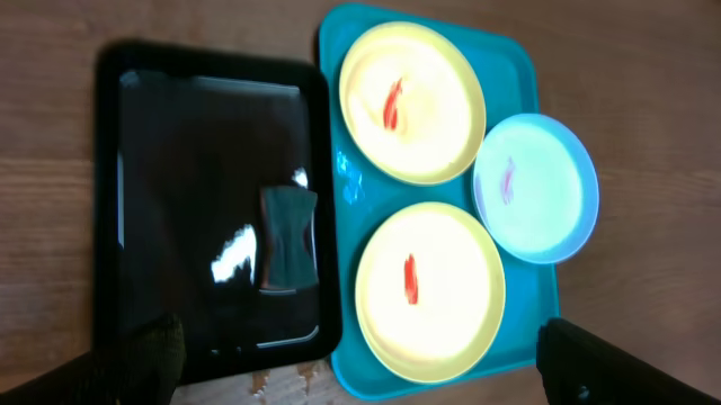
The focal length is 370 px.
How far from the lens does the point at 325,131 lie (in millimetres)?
359

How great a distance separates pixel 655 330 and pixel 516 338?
0.277m

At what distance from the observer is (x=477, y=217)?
1.456 ft

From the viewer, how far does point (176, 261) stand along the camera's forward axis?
31.5 centimetres

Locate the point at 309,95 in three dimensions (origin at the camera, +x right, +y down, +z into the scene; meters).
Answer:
(-0.054, -0.111, 0.375)

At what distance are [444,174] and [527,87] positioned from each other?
196 millimetres

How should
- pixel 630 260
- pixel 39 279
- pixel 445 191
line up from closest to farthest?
pixel 39 279
pixel 445 191
pixel 630 260

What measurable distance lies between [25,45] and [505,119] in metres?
0.472

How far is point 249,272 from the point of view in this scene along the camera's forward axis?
1.104ft

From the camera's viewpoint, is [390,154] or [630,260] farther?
[630,260]

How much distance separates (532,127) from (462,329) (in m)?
0.267

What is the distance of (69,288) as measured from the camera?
0.933ft

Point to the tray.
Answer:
(341, 179)

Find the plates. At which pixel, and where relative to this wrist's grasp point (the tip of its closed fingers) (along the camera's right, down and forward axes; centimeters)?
(411, 101), offset (5.9, -15.2, 32.9)

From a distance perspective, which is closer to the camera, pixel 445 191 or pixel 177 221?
pixel 177 221

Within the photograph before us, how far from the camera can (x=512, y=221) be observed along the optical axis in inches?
17.98

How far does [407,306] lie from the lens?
0.390 meters

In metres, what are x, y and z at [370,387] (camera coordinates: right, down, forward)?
(0.008, 0.183, 0.363)

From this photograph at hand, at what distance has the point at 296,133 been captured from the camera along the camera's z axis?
1.219ft
